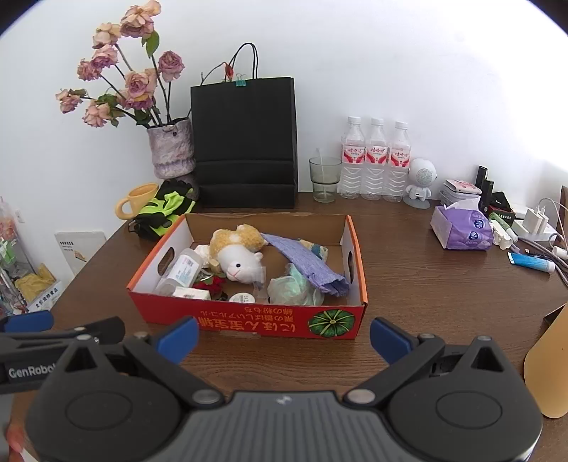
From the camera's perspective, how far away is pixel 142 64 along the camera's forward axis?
0.54 meters

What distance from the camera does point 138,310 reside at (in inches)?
13.89

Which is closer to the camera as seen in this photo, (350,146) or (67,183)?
(350,146)

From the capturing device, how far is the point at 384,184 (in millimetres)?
667

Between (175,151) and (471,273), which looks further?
(175,151)

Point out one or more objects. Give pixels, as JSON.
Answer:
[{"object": "round lid", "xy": [242, 297]}]

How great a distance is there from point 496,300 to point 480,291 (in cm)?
3.8

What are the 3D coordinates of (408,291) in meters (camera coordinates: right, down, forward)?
(0.208, 0.058, 0.410)

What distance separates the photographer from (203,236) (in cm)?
53.1

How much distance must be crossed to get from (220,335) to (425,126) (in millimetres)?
707

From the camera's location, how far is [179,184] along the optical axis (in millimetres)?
626

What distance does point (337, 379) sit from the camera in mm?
295

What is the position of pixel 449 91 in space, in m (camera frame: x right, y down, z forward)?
(0.451, -0.453, 0.512)

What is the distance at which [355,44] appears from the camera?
19.22 inches

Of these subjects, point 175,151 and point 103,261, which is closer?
point 103,261

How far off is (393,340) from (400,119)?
2.249ft

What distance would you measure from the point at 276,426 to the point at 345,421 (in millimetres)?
15

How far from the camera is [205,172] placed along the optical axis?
0.63m
